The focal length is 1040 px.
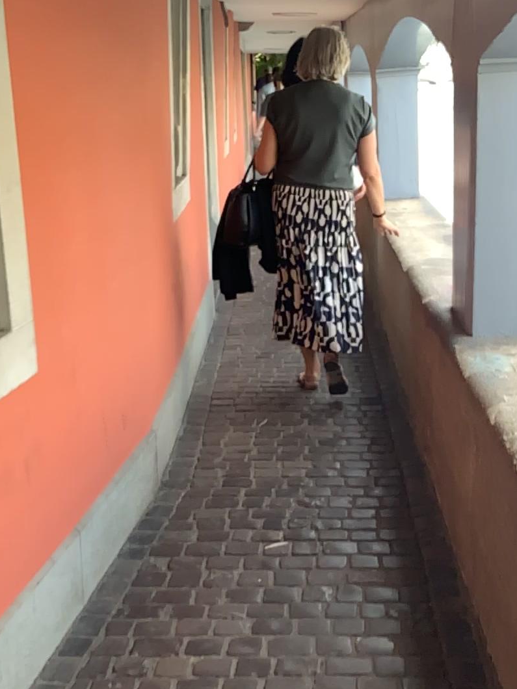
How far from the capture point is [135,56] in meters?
3.41

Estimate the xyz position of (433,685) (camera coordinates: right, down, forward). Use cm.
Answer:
(42, 82, 248)

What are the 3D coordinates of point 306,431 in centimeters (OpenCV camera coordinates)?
(20, 36, 425)

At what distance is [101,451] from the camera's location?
318 centimetres

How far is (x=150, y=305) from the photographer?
147 inches

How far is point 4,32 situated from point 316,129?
234 cm

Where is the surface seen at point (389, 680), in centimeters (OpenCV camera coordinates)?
(32, 82, 251)

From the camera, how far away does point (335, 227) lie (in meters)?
4.59

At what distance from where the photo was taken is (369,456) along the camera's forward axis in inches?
156

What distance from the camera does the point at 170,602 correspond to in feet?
9.60

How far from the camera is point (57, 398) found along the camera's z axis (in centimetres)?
277

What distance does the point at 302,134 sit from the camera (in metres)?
4.54

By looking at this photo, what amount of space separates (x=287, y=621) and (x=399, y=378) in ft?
6.46

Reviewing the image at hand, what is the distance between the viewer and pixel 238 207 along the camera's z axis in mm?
4827
